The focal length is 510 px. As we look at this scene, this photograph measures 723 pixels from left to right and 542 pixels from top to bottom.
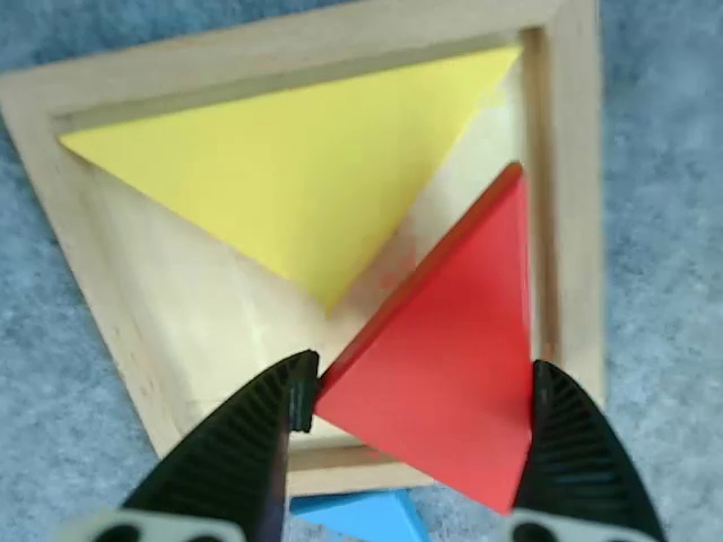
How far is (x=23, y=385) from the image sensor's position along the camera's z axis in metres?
0.14

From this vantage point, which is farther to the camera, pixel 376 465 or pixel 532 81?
pixel 376 465

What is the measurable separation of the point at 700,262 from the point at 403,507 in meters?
0.10

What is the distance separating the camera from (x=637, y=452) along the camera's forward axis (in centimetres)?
14.6

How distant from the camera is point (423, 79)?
0.10m

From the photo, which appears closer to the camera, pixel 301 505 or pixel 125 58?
pixel 125 58

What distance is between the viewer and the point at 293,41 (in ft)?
0.31

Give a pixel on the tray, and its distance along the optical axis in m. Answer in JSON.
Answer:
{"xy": [567, 203], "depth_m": 0.108}

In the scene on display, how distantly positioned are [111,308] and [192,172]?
0.04 metres

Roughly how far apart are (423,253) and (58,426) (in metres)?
0.12

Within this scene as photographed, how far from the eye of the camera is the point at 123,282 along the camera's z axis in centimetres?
12.1

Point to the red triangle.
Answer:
(452, 374)

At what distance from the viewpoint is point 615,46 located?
0.337 feet

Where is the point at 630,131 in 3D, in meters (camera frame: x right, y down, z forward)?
(0.055, -0.030, 0.110)

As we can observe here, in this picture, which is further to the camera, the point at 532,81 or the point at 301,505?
the point at 301,505

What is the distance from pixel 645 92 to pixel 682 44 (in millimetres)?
11

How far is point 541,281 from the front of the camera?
12.1 centimetres

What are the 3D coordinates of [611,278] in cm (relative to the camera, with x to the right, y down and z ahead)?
(5.7, 0.2, 12.4)

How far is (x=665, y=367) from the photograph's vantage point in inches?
5.25
